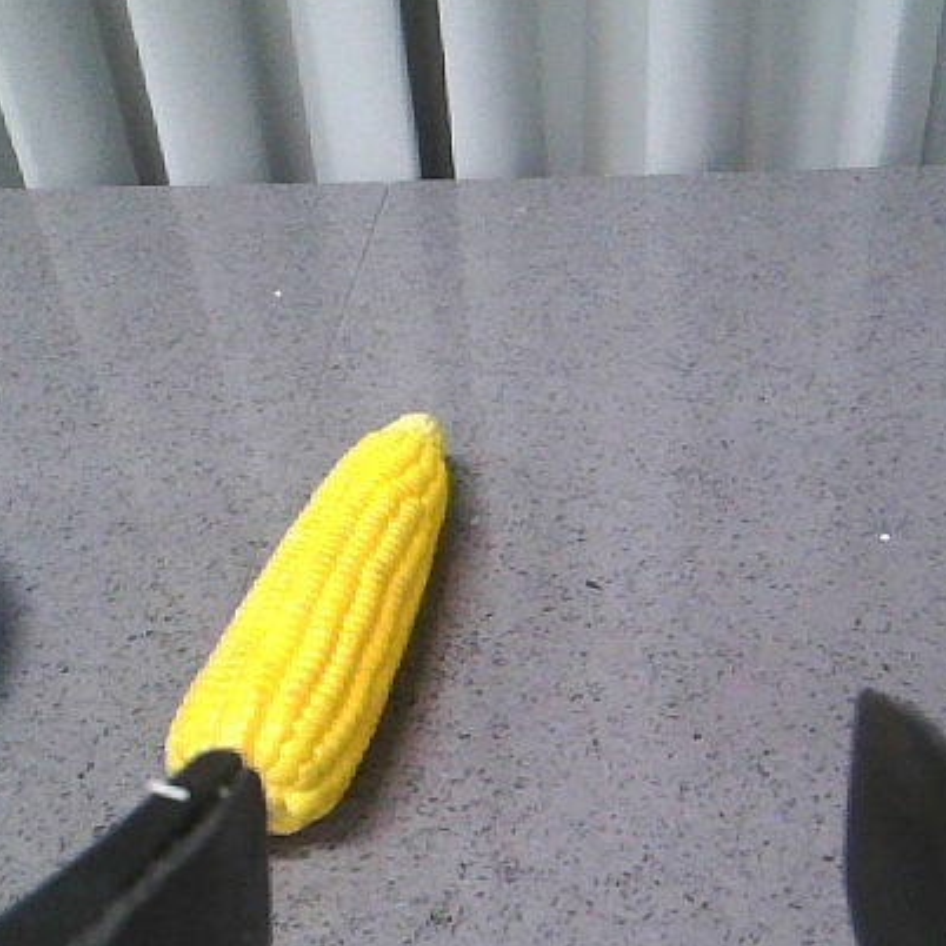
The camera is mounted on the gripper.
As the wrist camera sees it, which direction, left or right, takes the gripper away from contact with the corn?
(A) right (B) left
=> (A) right
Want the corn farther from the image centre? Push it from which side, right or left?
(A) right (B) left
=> (A) right
